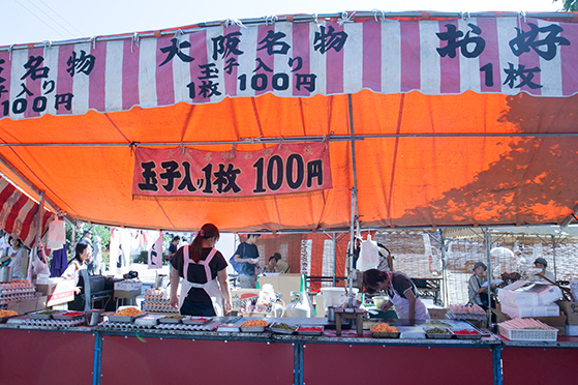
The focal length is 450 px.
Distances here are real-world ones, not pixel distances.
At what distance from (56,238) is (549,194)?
7872 mm

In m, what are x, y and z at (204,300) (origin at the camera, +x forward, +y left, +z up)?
(5.41, 1.01, -1.29)

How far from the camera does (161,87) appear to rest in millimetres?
4328

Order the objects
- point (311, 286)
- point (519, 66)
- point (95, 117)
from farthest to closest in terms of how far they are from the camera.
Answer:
point (311, 286) → point (95, 117) → point (519, 66)

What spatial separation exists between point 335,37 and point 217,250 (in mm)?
2861

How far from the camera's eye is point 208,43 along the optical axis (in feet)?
14.0

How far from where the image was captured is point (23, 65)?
183 inches

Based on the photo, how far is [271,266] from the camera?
41.5ft

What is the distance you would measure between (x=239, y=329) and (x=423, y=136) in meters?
3.20

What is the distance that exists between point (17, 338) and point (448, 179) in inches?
228

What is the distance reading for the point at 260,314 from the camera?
275 inches

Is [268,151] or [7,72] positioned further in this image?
[268,151]

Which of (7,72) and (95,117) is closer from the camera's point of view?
(7,72)

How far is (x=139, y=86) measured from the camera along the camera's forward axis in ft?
14.3

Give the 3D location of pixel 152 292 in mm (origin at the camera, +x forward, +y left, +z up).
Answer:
(6729, 2026, -1477)

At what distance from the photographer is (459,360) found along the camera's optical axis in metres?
4.32

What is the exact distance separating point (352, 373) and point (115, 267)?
841cm

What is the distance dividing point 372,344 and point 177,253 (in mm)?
2505

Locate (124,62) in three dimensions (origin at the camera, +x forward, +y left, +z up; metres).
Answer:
(4.42, 1.63, 1.29)

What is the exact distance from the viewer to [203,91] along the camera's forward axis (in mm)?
4229

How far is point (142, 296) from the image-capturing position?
907 cm

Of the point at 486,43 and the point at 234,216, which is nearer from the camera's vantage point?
the point at 486,43

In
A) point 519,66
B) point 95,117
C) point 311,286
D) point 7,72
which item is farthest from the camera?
point 311,286
